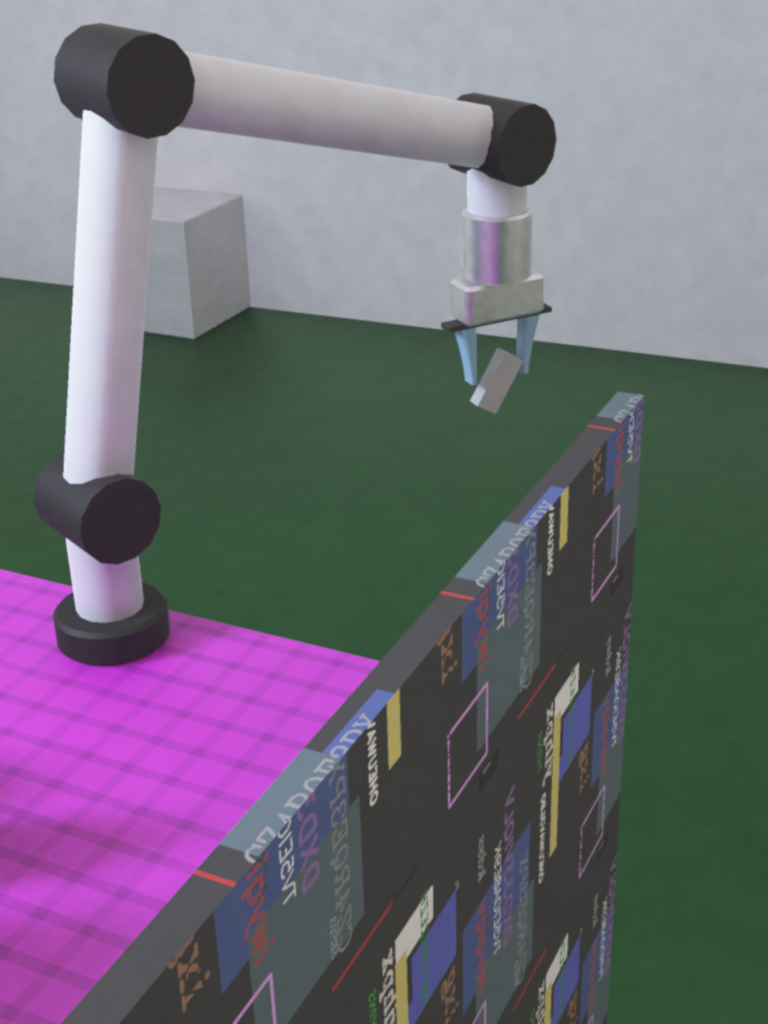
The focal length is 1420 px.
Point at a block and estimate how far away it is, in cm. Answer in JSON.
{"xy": [496, 380], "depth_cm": 151.7}
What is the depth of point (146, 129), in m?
1.113
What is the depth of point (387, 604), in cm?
262.5
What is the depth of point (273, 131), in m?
1.214
